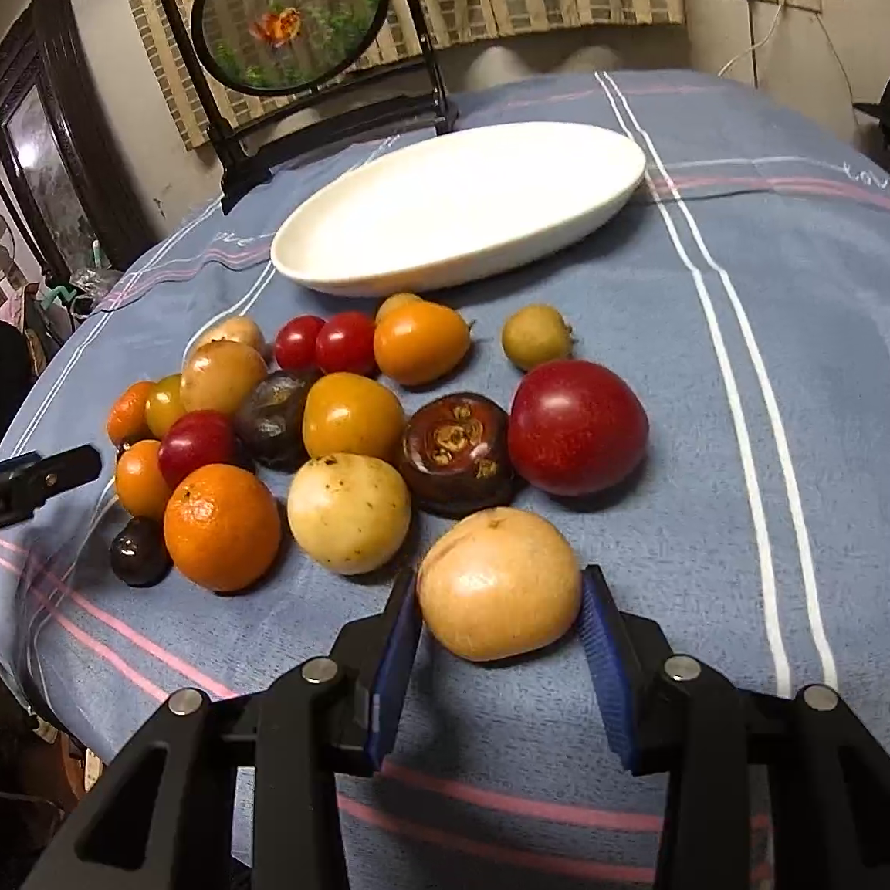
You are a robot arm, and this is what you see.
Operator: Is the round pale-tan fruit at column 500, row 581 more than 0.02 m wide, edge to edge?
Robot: yep
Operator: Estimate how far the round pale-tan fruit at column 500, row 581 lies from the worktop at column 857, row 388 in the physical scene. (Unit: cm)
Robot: 15.2 cm or so.
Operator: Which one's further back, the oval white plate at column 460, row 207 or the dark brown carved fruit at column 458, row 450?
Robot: the oval white plate
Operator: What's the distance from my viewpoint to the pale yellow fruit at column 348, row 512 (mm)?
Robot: About 128 mm from the camera.
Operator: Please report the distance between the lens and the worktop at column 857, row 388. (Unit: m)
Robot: The worktop at column 857, row 388 sits about 0.143 m away.
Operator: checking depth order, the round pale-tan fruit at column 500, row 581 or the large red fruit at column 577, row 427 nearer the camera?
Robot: The round pale-tan fruit, it seems.
